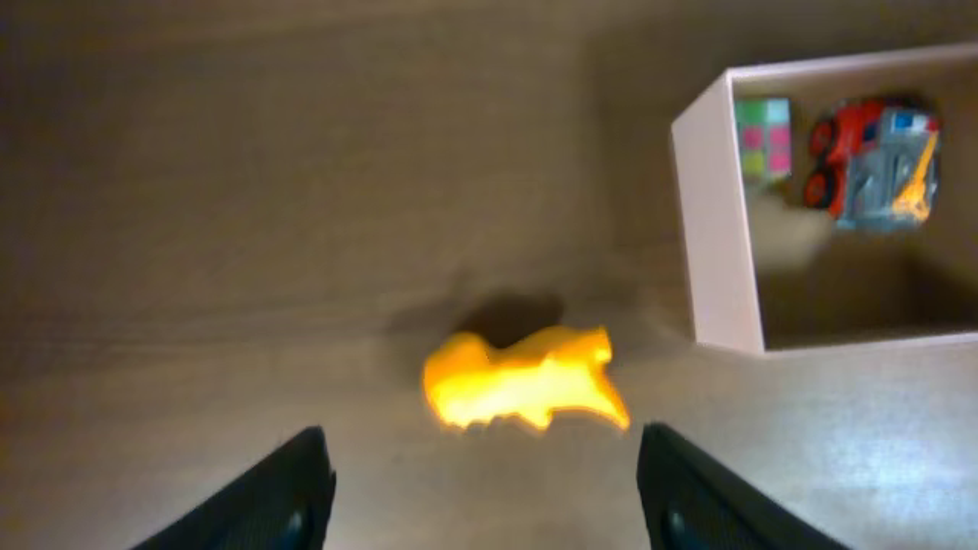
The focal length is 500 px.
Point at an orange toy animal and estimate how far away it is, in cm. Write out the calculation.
Position in the image: (535, 379)
Endpoints: (423, 381), (605, 377)
Apparent size = sqrt((605 - 423)^2 + (381 - 377)^2) = 182 px
Physical size: about 12.9 cm
Depth = focal length * physical size / apparent size = 500 * 12.9 / 182 = 35.4 cm
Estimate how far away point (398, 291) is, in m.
0.41
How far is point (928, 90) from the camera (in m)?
0.36
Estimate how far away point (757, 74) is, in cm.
31.0
